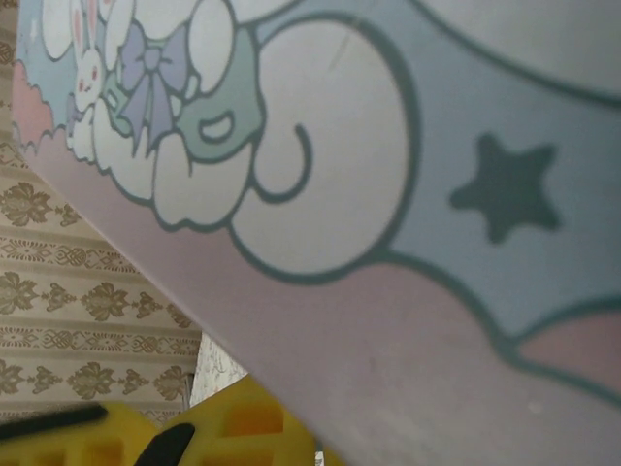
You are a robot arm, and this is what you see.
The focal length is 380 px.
Pixel x=14, y=278 is how far from the camera?
a: 58.4 centimetres
b: 238.3 centimetres
c: 118.0 centimetres
a: 58.4 centimetres
Okay, pixel x=174, y=412 versus pixel x=13, y=349: which one's closer to the camera?
a: pixel x=174, y=412
b: pixel x=13, y=349
b: pixel x=13, y=349
How far is pixel x=13, y=349 to pixel x=7, y=349?
0.8 centimetres
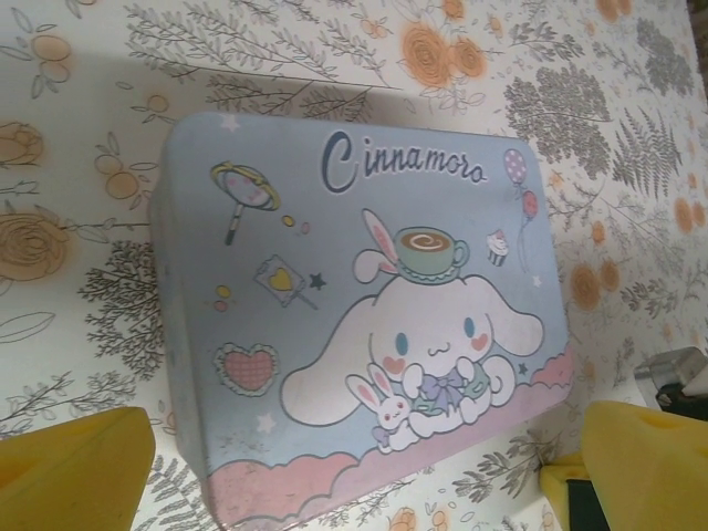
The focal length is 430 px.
Pixel x=333, y=41 is how far from the camera?
a: 14.2 centimetres
b: 25.1 centimetres
b: 25.1 centimetres
Okay, pixel x=510, y=393 versus pixel x=239, y=444: which one's closer to the camera?
a: pixel x=510, y=393
b: pixel x=239, y=444
b: pixel x=239, y=444
How far is pixel x=239, y=444 to pixel x=534, y=246?
a: 15.5 centimetres
b: 10.1 centimetres
a: 15.5 centimetres
